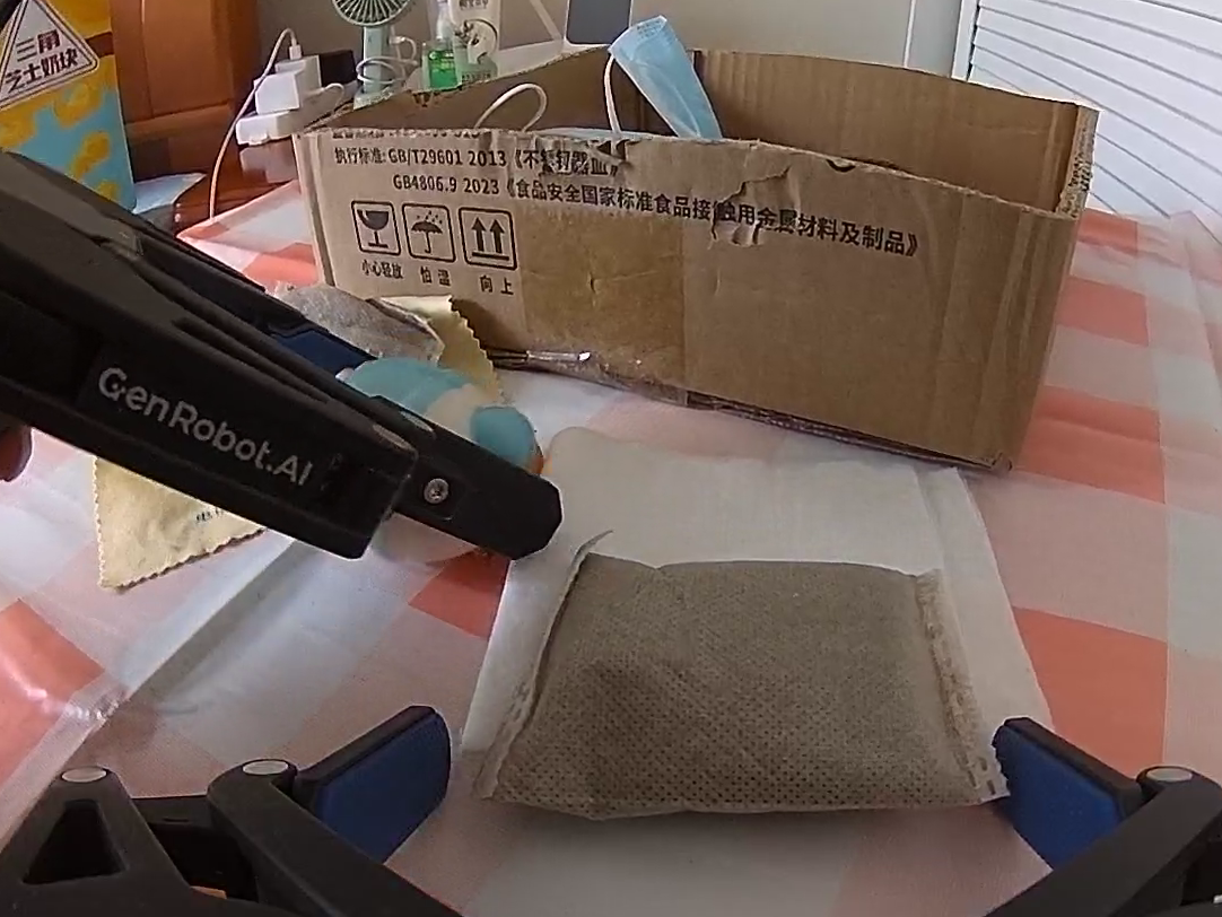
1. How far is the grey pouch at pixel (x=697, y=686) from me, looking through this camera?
Roughly 14.3 centimeters.
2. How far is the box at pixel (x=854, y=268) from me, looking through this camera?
Roughly 20.3 centimeters.
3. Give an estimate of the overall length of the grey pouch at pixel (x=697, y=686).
Somewhere around 8.1 centimeters.
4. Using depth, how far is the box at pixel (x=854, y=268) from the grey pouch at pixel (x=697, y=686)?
I get 11.6 centimeters.
